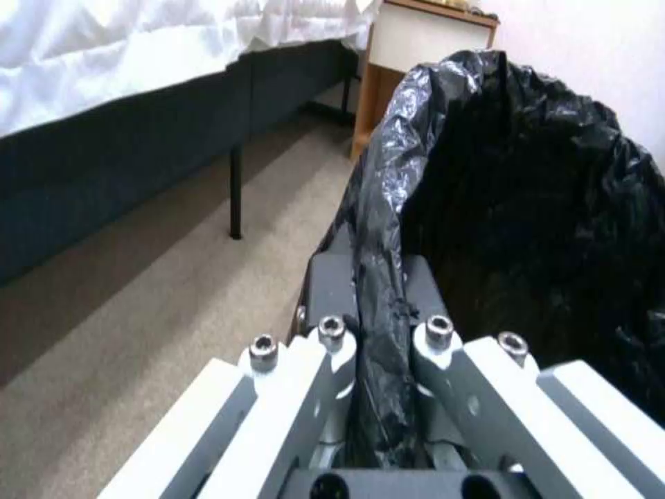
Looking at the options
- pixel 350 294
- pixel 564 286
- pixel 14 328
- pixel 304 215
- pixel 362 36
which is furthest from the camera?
pixel 362 36

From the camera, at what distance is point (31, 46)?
0.26 meters

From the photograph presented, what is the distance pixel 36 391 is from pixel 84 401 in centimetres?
6.4

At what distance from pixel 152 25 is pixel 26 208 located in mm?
178

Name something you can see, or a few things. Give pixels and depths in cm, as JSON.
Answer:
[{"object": "black liner", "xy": [380, 277], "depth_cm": 10.2}]

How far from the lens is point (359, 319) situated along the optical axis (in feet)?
0.33

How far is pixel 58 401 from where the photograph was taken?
449 millimetres

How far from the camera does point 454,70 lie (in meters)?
0.14

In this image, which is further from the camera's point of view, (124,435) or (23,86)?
(124,435)

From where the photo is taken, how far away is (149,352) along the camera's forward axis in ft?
1.74

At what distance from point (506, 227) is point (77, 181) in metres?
0.41

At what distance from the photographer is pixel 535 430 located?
0.202 feet

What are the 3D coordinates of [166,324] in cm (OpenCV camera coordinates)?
(-28.4, 9.9, 57.6)

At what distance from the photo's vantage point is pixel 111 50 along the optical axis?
31.1cm

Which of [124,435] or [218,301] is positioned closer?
[124,435]

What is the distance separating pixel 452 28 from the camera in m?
1.06

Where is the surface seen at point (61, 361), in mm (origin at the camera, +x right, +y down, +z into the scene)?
(-399, 126, 490)

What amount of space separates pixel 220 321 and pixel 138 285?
0.561 feet
